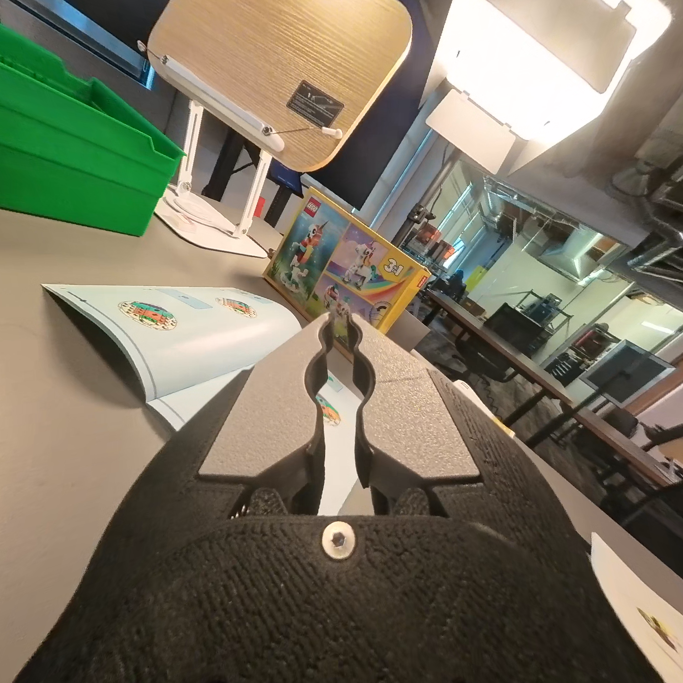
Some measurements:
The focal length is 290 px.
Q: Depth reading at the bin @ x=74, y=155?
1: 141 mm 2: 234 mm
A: 2: 234 mm
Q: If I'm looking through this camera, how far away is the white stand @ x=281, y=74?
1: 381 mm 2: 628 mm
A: 1: 381 mm
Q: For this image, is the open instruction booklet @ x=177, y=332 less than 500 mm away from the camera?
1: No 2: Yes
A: 2: Yes
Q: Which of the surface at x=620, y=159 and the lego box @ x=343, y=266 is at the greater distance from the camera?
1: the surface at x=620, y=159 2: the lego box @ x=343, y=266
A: 1: the surface at x=620, y=159
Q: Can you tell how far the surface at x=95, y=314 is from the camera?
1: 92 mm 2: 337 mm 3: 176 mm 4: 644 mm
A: 3: 176 mm
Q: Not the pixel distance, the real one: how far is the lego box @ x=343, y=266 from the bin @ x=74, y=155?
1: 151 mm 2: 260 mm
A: 2: 260 mm
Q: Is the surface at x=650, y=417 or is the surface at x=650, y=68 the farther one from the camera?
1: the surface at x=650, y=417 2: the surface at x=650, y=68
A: 1: the surface at x=650, y=417
